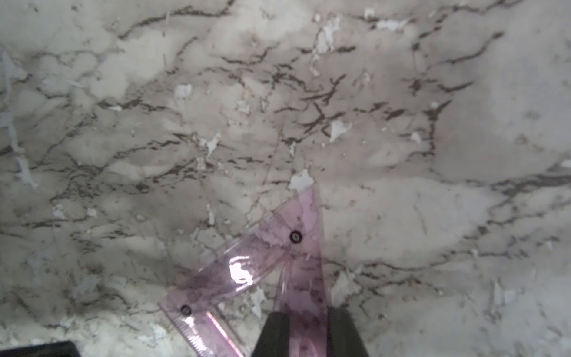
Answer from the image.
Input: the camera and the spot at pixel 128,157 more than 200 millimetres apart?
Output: No
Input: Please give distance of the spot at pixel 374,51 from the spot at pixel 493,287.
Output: 74 millimetres
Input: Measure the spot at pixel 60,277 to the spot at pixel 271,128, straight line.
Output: 101 millimetres
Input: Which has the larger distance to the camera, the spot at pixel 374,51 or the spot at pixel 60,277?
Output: The spot at pixel 60,277
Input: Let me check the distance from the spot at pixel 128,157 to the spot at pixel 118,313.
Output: 57 millimetres
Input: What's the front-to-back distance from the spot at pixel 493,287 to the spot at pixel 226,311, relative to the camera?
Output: 21 millimetres
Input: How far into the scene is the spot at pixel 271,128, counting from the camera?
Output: 90 millimetres
